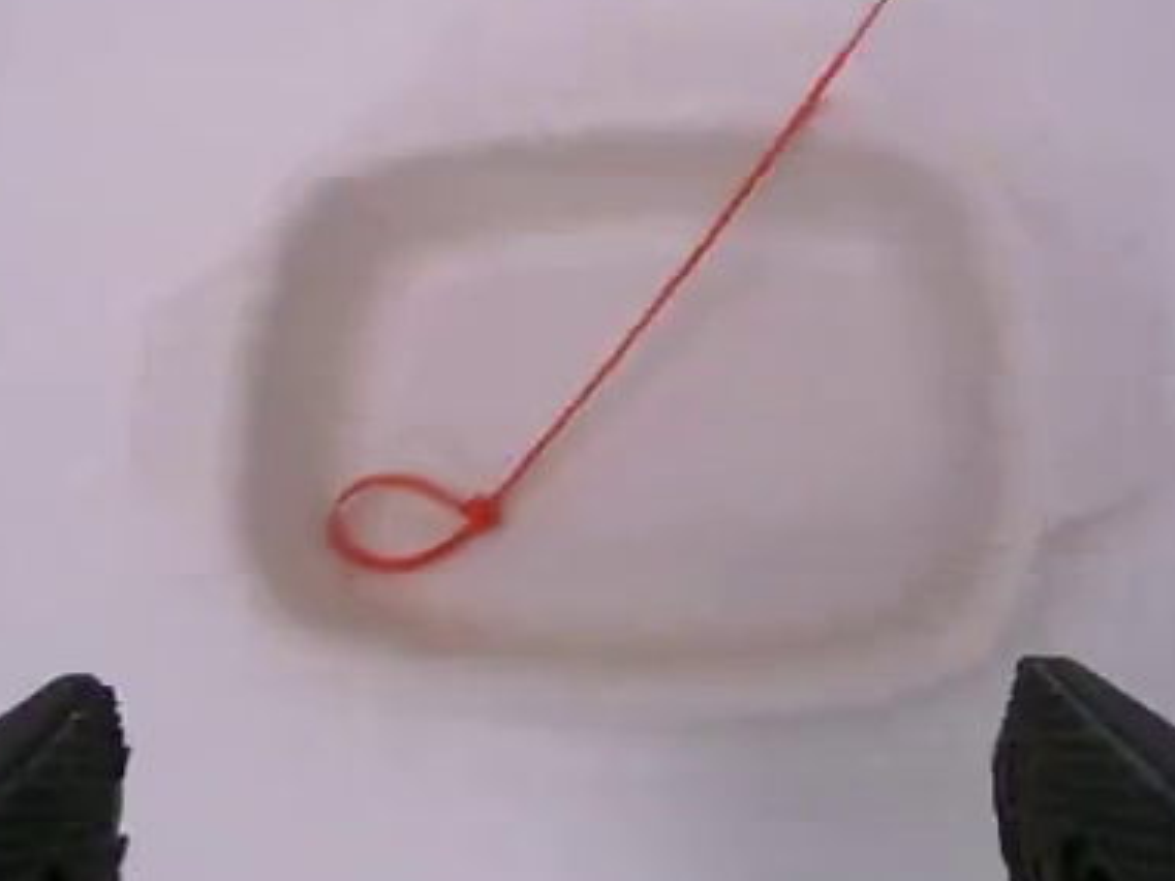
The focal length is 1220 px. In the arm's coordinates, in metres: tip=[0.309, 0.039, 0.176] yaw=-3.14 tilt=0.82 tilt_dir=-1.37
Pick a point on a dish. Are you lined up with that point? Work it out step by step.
Dish: at (646, 659)
Where the gripper would land if lowered straight down: (750, 730)
Error right in the picture ≈ -0.023 m
Error up in the picture ≈ 0.016 m
Picture right, in the arm's axes = (cos(yaw), sin(yaw)) = (cos(-3.14), sin(-3.14)) = (-1.000, -0.002)
Picture up, in the arm's axes = (-sin(yaw), cos(yaw)) = (0.002, -1.000)
Move = error right × picture right + error up × picture up = -0.023 × (-1.000, -0.002) + 0.016 × (0.002, -1.000) = (0.023, -0.016) m
New position = tip + move = (0.309, 0.039) + (0.023, -0.016) = (0.332, 0.023) m
Length of the move = √(0.023² + (-0.016)²) = 0.028 m
Lined up (within 0.02 m)? 0.028 ≥ 0.02, so no
